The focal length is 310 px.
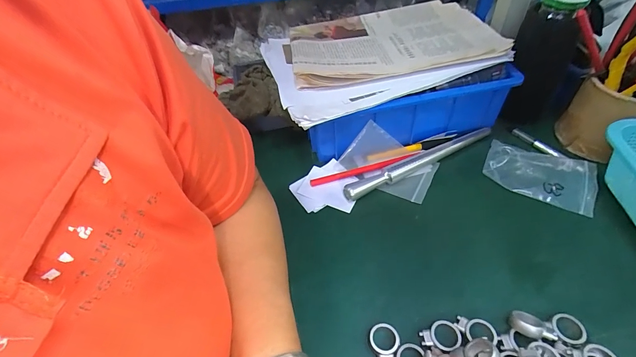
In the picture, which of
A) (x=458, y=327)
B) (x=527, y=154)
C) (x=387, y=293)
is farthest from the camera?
(x=527, y=154)

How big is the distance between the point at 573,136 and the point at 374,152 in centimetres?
25.6

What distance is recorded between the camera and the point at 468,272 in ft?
1.048

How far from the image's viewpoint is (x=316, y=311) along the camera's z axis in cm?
30.7

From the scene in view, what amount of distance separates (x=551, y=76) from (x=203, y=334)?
502 millimetres

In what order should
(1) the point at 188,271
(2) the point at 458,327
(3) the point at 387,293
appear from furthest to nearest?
(3) the point at 387,293 → (2) the point at 458,327 → (1) the point at 188,271

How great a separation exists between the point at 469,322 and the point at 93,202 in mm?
300

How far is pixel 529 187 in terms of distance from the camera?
14.90 inches

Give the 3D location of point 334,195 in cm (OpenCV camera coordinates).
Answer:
(2.2, 2.2, 40.3)

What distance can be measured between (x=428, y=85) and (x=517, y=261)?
0.748 ft

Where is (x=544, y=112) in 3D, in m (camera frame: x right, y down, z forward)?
(0.330, -0.097, 0.458)

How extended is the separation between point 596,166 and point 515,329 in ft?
0.834

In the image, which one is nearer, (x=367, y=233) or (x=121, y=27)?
(x=121, y=27)

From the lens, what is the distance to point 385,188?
411 mm

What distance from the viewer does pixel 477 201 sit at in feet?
1.236

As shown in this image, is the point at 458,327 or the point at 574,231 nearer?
the point at 458,327

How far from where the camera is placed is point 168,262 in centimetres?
16.8

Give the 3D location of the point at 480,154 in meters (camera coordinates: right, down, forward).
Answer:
(0.228, -0.034, 0.441)

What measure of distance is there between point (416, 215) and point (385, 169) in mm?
72

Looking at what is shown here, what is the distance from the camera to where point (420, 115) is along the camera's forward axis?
16.58 inches

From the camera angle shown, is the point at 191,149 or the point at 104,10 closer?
the point at 104,10

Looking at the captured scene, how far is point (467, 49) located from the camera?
409 millimetres

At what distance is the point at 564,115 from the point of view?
437 mm
